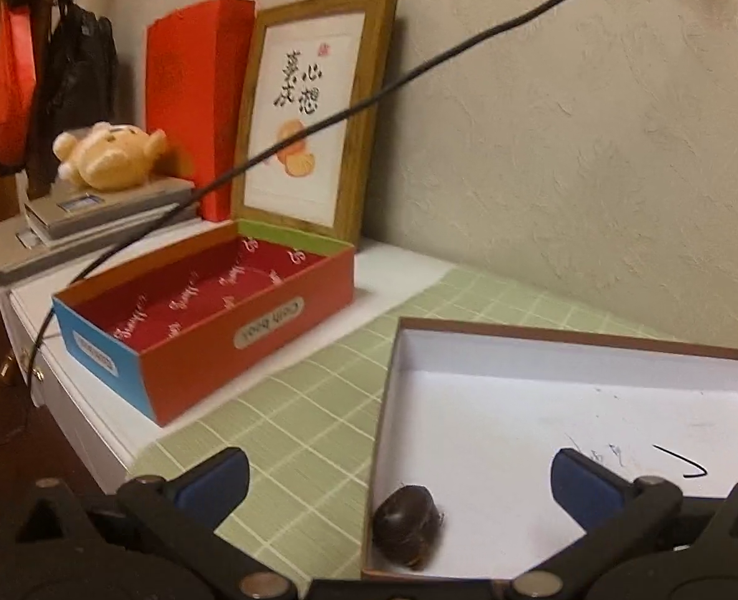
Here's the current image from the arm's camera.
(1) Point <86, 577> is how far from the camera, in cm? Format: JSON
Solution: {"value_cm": 5.2}
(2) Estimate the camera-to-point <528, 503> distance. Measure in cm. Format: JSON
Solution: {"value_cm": 23.7}
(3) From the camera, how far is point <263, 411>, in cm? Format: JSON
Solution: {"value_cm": 30.8}
